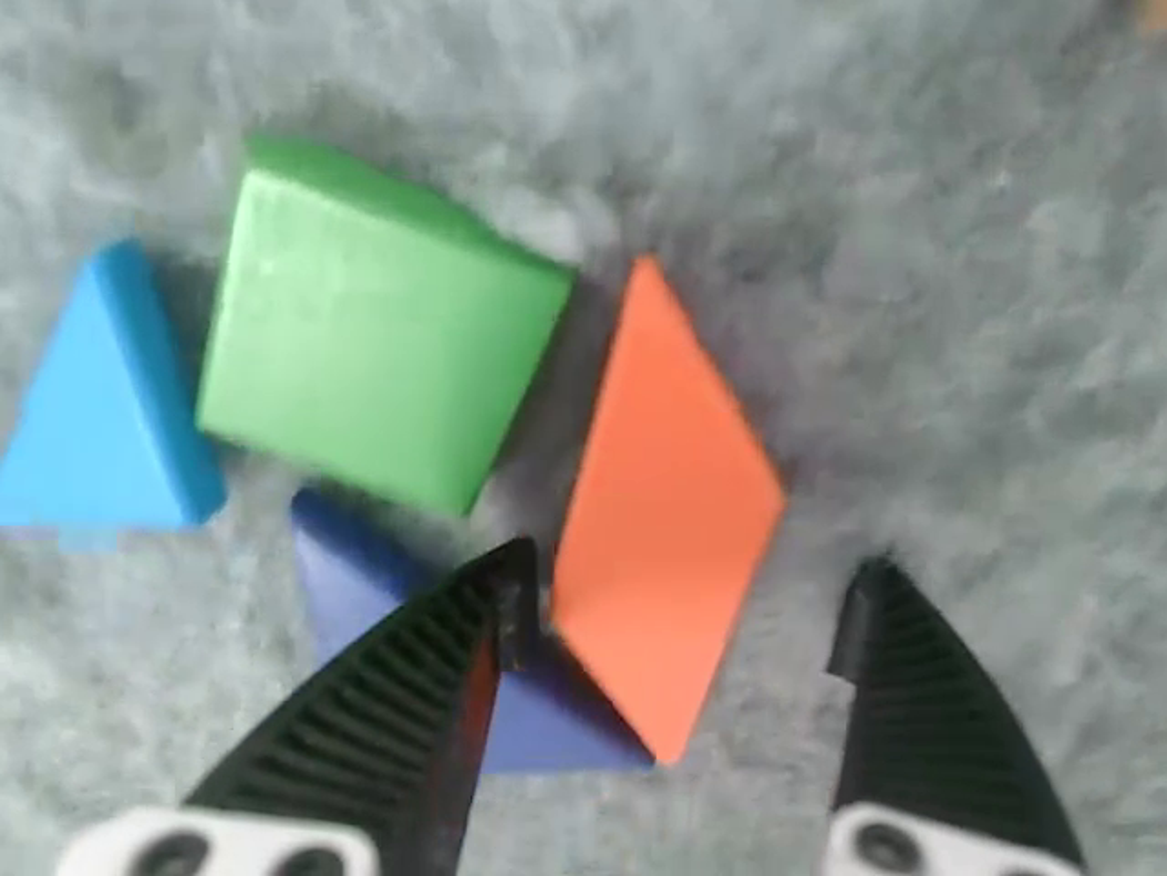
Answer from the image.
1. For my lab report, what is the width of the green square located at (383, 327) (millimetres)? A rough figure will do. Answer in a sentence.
I'd estimate 34mm.
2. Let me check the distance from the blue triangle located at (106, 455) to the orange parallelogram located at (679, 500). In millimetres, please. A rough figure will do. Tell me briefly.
Just about 67mm.
